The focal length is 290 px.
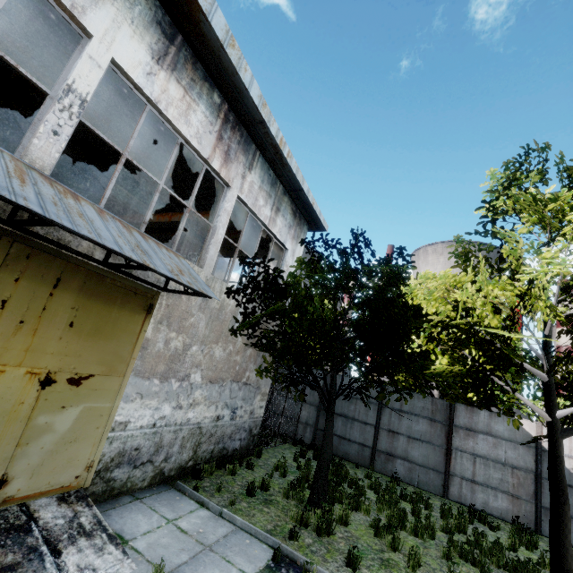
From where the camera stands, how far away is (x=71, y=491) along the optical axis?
527 cm

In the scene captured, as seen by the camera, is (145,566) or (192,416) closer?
(145,566)

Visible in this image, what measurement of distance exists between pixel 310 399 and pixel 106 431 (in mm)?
10937

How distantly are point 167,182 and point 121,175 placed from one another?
227 cm

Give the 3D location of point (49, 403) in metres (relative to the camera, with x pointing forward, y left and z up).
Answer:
(4.83, 3.99, -1.97)

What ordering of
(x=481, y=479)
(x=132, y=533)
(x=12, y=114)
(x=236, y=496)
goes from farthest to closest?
(x=481, y=479) → (x=12, y=114) → (x=236, y=496) → (x=132, y=533)

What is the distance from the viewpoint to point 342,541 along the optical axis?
6.62 meters

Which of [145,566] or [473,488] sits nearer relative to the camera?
[145,566]

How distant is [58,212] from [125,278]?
2.37 metres

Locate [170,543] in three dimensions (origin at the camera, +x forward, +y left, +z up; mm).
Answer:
(5172, 2093, -4630)

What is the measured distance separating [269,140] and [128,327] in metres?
6.84

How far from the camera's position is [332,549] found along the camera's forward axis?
6.21 metres

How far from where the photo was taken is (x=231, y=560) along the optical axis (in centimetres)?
511

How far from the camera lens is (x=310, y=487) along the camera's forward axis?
9031 millimetres

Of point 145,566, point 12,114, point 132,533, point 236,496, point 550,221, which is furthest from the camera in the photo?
point 12,114

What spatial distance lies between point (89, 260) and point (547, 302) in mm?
8169

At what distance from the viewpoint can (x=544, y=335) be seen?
632 cm

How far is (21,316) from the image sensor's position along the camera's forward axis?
441cm

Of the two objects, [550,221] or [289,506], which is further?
[289,506]

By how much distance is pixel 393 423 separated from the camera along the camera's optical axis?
1305 centimetres

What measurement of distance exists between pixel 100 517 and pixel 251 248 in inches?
429

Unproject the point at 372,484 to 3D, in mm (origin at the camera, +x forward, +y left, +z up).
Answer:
(10430, -3113, -7219)

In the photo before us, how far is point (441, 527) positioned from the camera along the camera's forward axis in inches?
331
